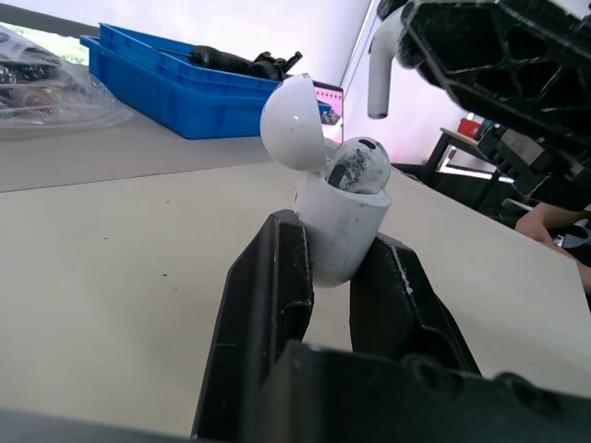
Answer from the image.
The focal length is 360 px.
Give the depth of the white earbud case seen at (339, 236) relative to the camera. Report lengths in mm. 78 mm.
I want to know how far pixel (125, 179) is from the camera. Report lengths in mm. 314 mm.
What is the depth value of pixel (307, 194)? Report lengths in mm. 80 mm.
